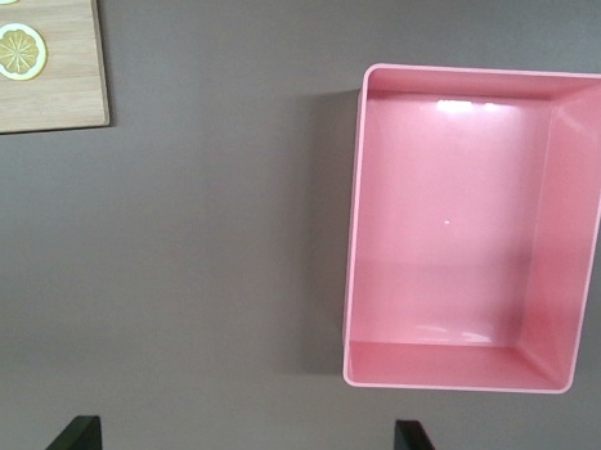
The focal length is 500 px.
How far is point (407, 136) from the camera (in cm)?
56.5
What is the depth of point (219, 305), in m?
0.608
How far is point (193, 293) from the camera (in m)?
0.605
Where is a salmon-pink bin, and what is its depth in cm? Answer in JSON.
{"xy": [480, 174], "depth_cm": 57.3}
